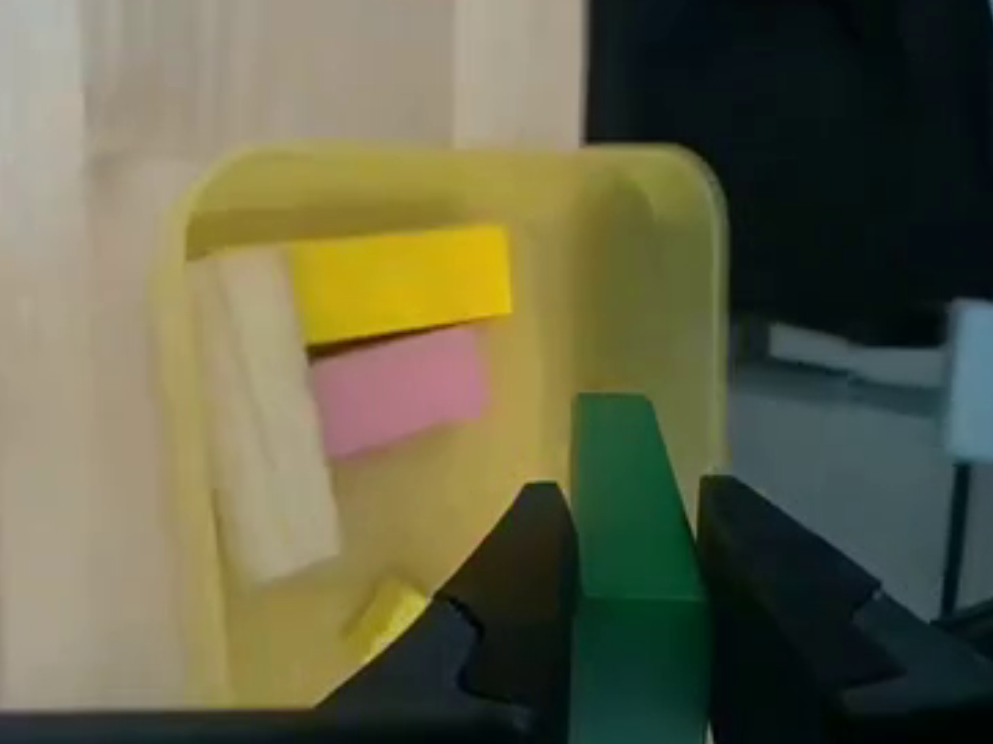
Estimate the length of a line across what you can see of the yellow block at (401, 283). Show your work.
Physical span ≈ 2.4 cm
Opposite edges: (395, 235), (407, 330)
Span in the image = sqrt((407 - 395)^2 + (330 - 235)^2) = 96 px
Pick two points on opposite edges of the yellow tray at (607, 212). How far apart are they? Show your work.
Physical span ≈ 13.0 cm
Opposite edges: (168, 428), (722, 415)
Span in the image = sqrt((722 - 168)^2 + (428 - 415)^2) = 554 px
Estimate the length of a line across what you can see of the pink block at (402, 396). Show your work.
Physical span ≈ 2.5 cm
Opposite edges: (388, 341), (412, 434)
Span in the image = sqrt((412 - 388)^2 + (434 - 341)^2) = 96 px
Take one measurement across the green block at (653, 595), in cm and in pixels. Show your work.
Physical span ≈ 1.1 cm
Opposite edges: (581, 595), (702, 596)
Span in the image = sqrt((702 - 581)^2 + (596 - 595)^2) = 121 px
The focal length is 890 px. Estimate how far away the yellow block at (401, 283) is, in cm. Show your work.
Distance = focal length * physical span / span in the image = 890 * 2.4 / 96 = 22.2 cm
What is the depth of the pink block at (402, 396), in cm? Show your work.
Distance = focal length * physical span / span in the image = 890 * 2.5 / 96 = 23.2 cm
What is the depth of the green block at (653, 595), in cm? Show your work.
Distance = focal length * physical span / span in the image = 890 * 1.1 / 121 = 8.1 cm
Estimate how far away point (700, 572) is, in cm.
8.3
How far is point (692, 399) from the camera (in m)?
0.222
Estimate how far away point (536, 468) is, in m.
0.271
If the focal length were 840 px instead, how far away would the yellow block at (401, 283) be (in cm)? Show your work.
Distance = focal length * physical span / span in the image = 840 * 2.4 / 96 = 21.0 cm
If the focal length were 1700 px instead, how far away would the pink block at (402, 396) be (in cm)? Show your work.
Distance = focal length * physical span / span in the image = 1700 * 2.5 / 96 = 44.3 cm
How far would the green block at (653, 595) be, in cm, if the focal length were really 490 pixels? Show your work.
Distance = focal length * physical span / span in the image = 490 * 1.1 / 121 = 4.5 cm
